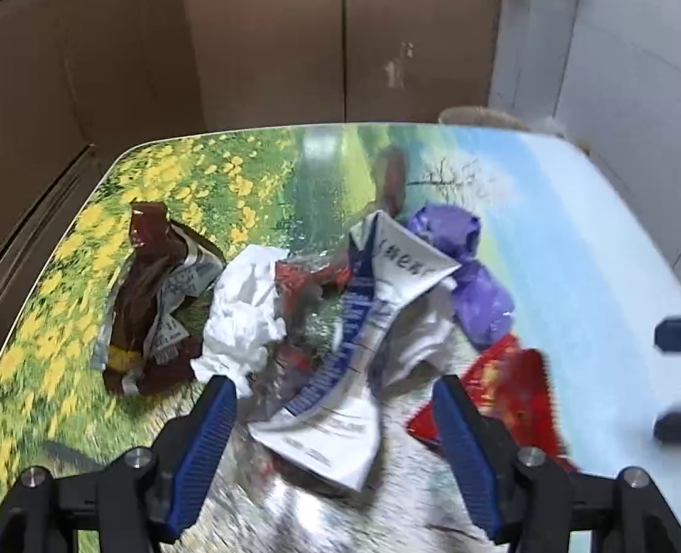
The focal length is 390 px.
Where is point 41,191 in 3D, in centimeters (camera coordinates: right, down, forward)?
(-42.1, -12.2, 41.4)

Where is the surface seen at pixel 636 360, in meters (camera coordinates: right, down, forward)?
(0.206, 0.058, 0.205)

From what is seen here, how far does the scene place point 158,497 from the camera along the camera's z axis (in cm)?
6.3

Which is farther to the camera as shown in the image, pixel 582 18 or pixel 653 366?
pixel 582 18

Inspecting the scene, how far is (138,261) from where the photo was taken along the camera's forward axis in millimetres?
170

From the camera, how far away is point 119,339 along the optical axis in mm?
170

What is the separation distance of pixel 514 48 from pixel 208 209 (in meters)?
0.962

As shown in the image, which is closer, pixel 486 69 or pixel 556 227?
pixel 556 227

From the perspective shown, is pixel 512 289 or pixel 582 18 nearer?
pixel 512 289

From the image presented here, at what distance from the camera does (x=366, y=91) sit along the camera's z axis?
106.2 cm

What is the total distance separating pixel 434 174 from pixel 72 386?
1.140ft

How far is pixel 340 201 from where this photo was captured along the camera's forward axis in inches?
12.71

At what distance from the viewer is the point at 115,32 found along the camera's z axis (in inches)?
21.05

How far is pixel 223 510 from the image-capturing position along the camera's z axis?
0.157 metres

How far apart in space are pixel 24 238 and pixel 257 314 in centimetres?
41.7

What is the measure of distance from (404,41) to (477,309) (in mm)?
1003

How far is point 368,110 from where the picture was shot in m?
1.107

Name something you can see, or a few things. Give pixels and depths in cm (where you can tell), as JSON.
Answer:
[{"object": "table", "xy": [580, 259], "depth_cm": 27.1}, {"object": "brown wrapper", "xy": [149, 297], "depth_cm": 18.2}, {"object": "purple wrapper", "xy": [467, 265]}]
